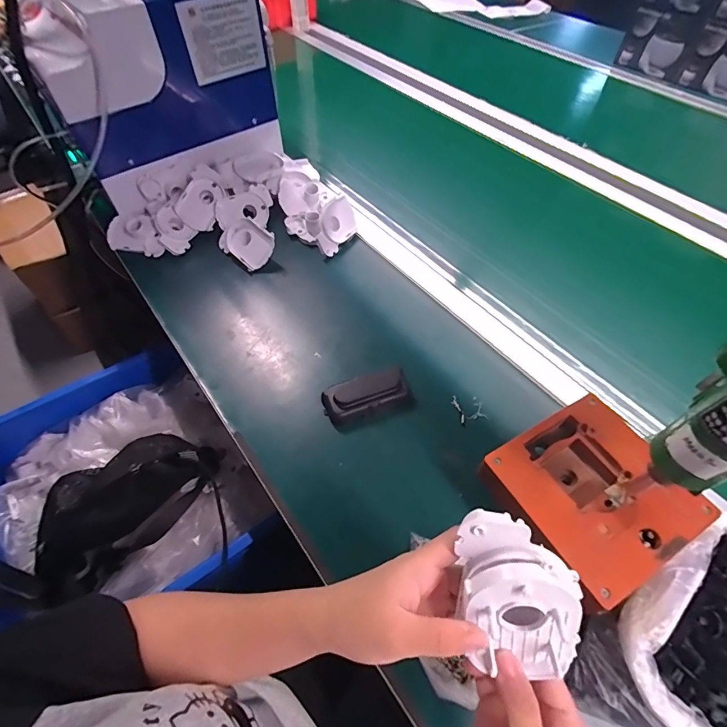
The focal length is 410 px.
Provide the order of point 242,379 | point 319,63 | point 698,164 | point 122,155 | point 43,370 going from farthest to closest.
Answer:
point 43,370, point 319,63, point 698,164, point 122,155, point 242,379

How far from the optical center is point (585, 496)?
406 mm

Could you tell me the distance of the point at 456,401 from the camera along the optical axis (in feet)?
1.68

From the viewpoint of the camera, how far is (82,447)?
681 mm

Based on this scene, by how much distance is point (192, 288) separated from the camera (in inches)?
25.04

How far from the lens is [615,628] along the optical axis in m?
0.34

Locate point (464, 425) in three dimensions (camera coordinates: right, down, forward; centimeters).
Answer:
(12.2, 7.5, 49.6)

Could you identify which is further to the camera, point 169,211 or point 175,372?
point 175,372

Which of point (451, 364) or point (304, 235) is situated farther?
point (304, 235)

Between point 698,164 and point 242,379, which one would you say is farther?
point 698,164

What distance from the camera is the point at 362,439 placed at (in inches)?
19.30

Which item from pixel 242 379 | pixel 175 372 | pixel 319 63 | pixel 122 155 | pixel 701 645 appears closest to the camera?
pixel 701 645

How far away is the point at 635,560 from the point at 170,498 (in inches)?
22.73

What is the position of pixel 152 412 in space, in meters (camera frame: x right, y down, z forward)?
(-0.363, 0.086, 0.701)

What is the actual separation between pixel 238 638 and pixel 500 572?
189 millimetres

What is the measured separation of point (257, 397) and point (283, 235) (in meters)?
0.30

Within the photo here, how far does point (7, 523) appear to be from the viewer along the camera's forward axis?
597mm

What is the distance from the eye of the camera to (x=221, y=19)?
0.56 m

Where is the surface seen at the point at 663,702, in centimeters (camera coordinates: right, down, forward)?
(23.1, 26.2, 31.5)

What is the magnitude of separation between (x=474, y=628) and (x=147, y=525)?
0.51m

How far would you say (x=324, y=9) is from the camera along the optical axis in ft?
5.06

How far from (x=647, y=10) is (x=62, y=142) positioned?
1258 mm

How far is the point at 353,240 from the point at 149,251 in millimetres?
331
